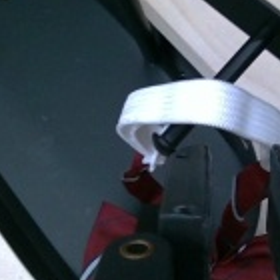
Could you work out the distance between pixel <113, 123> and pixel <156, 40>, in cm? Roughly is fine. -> approx. 6 cm
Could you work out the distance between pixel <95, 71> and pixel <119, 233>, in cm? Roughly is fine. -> approx. 12 cm
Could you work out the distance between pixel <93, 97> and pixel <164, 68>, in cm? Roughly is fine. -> approx. 5 cm
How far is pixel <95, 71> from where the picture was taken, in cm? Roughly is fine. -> approx. 32 cm
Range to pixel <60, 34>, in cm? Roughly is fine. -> approx. 33 cm
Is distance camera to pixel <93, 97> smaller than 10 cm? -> no
